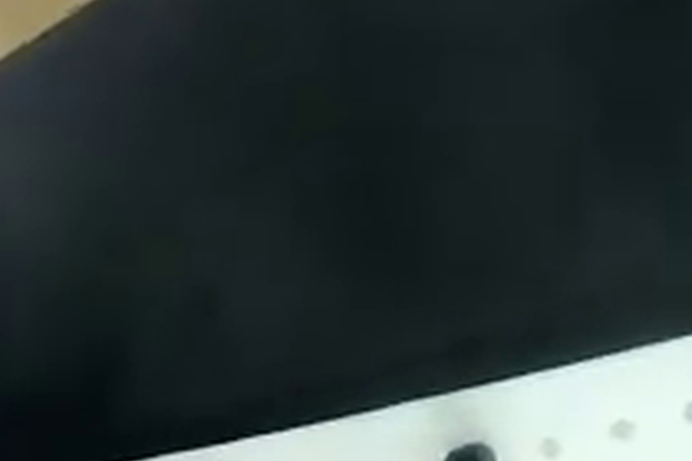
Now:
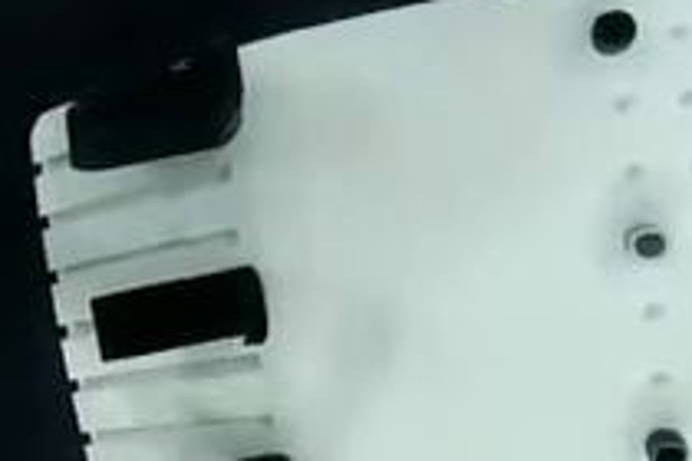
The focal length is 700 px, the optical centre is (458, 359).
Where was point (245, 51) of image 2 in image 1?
out of view
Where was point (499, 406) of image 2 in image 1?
out of view
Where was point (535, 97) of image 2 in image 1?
out of view
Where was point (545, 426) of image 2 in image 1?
out of view
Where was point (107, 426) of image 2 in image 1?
out of view
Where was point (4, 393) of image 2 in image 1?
out of view
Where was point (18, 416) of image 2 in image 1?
out of view
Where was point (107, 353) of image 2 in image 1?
out of view
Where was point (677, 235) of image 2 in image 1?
out of view
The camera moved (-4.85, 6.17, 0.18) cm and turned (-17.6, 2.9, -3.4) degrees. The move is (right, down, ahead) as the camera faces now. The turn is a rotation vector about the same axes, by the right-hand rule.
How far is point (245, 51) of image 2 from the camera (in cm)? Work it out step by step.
Same point in image 1: out of view, so can't triangulate
Estimated depth ≈ 19.3 cm
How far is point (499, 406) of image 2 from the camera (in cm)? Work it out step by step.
Same point in image 1: out of view, so can't triangulate
Estimated depth ≈ 20.5 cm
